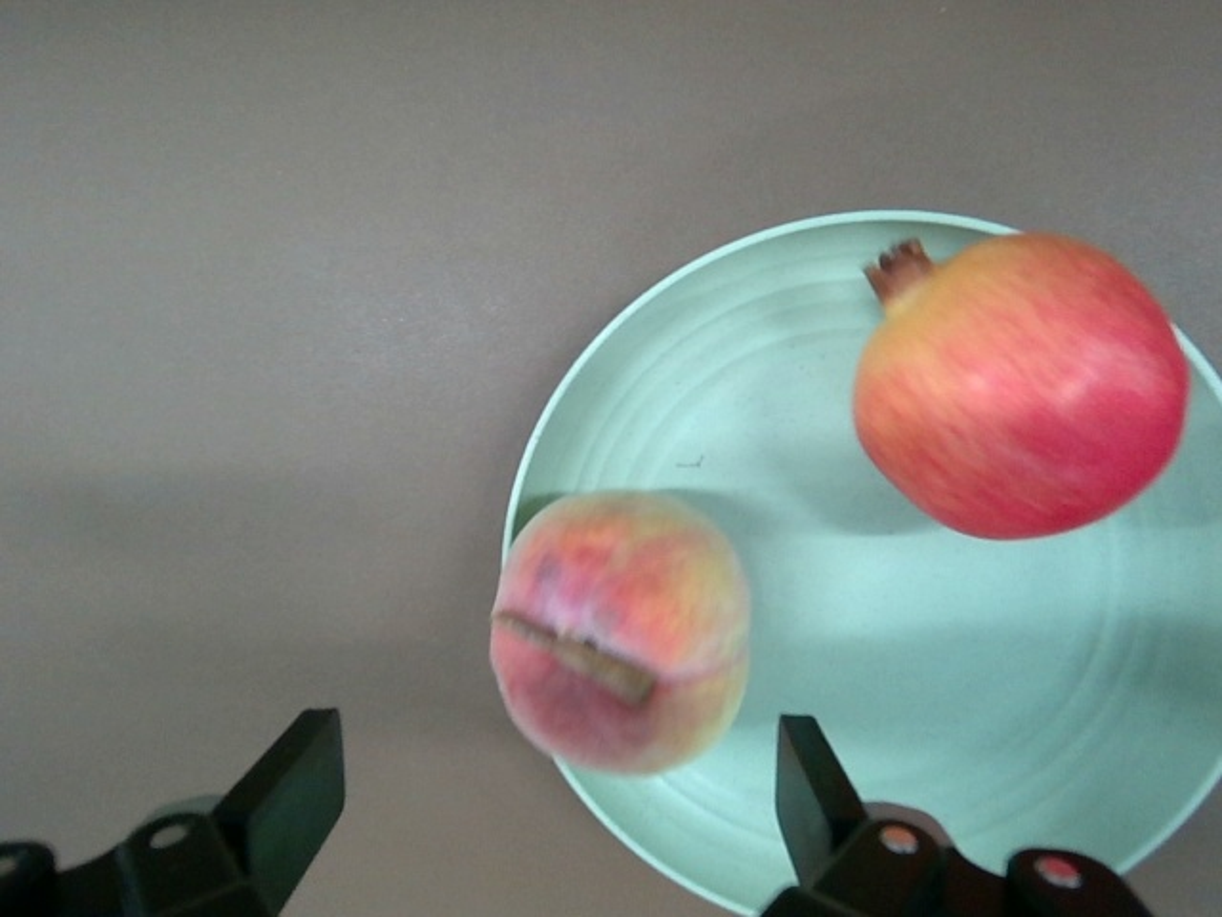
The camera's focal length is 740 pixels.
Operator: Say the depth of the peach near 621,610. (in inches)
Robot: 7.6
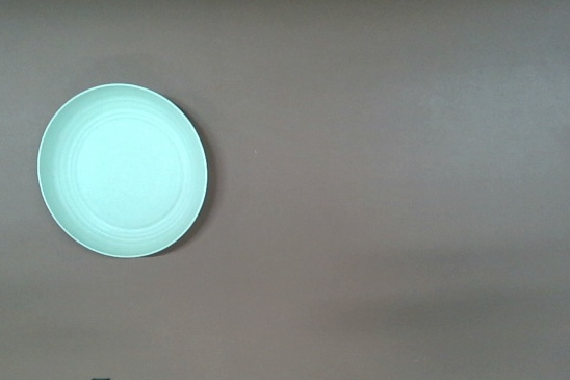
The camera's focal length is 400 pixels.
Operator: Say the depth of the mint green plate near 123,167. (in inches)
Robot: 21.6
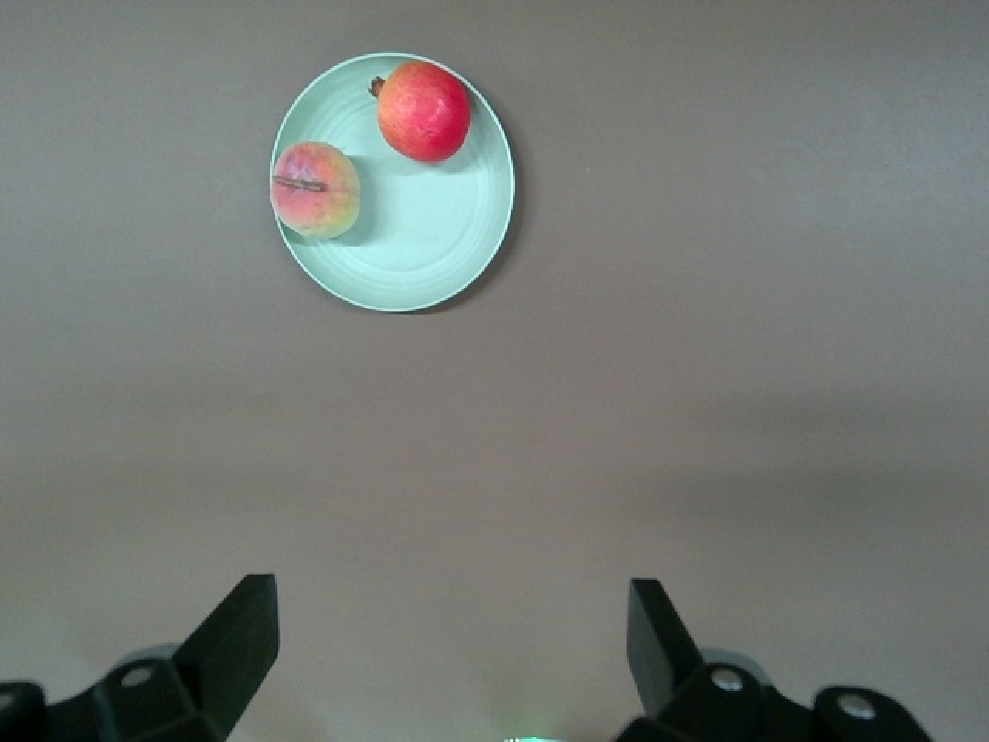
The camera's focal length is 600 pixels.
Operator: Say the depth of the mint green plate near 430,228. (in inches)
Robot: 22.3
